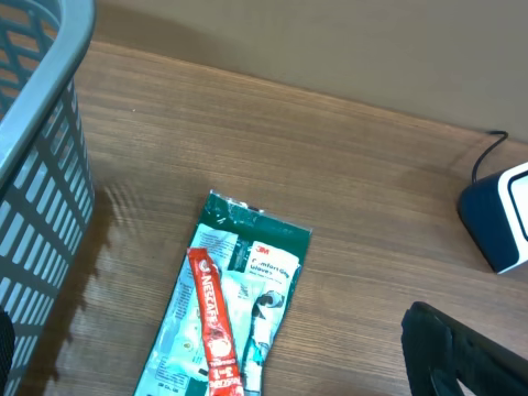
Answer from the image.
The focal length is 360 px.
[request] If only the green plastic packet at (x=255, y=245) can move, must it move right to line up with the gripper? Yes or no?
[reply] no
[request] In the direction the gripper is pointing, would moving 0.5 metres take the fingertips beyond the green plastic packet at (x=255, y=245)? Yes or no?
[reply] yes
